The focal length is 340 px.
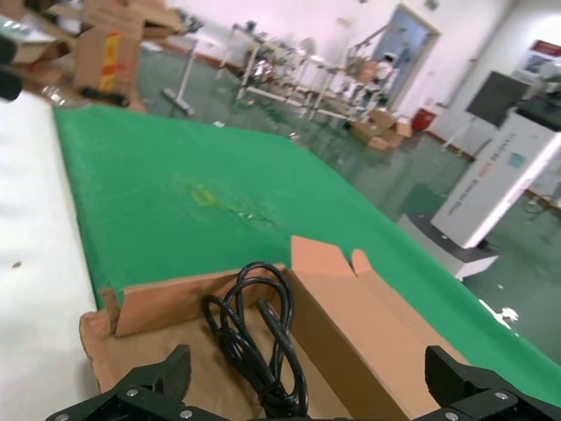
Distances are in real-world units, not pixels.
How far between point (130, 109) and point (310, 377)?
1548 mm

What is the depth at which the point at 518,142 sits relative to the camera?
1.943 metres

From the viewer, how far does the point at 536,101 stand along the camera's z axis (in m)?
1.999

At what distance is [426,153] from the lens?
578.9cm

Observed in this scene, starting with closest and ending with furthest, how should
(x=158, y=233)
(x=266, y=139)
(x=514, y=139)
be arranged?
(x=158, y=233) → (x=266, y=139) → (x=514, y=139)

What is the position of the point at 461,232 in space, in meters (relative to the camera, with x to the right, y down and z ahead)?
(1.152, 0.130, 2.196)

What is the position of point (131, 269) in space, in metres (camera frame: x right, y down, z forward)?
(-0.157, 0.059, 0.354)

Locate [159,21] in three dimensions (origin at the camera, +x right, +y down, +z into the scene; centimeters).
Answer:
(-58.6, -90.8, 161.6)

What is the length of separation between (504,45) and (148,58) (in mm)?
5840

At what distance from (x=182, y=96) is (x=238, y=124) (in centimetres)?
68.0

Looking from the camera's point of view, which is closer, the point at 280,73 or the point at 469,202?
the point at 469,202

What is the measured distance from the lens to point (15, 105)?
53.6cm

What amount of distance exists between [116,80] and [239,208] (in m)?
1.370

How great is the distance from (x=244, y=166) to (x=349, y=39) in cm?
526.5

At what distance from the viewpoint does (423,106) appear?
6453 mm

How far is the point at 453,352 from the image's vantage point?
0.461 meters

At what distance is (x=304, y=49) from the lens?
4.983 meters

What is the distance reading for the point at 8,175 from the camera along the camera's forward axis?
40.2cm

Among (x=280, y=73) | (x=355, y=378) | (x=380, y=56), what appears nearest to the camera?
(x=355, y=378)

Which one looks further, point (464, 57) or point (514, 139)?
point (464, 57)

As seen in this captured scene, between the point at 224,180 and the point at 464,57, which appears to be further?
the point at 464,57

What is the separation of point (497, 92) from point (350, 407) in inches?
263.98

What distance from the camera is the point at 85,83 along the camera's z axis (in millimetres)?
1509
